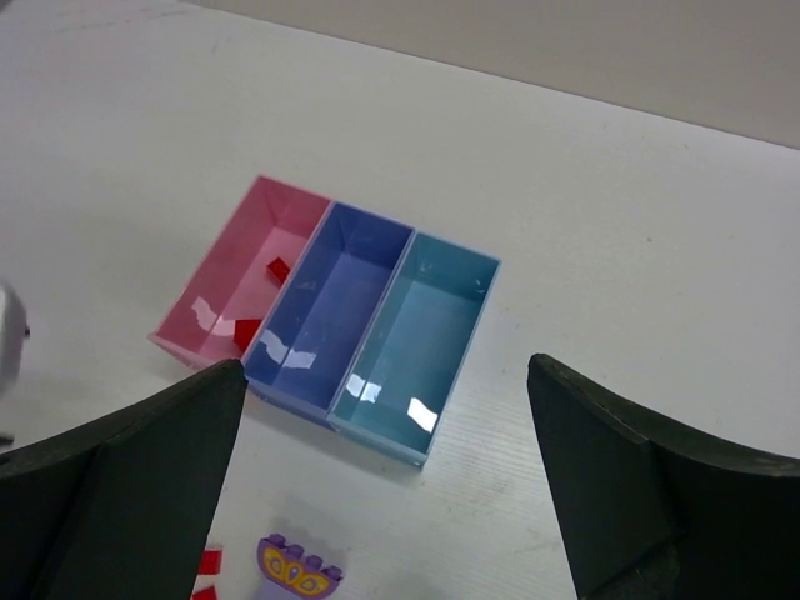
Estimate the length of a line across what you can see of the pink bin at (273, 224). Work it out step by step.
Actual size ≈ 17.1 cm
Edges: (184, 361), (302, 190)
Size in the image = √((302 − 184)² + (361 − 190)²) = 208 px
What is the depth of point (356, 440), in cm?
38.9
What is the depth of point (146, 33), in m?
0.605
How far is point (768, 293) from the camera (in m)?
0.458
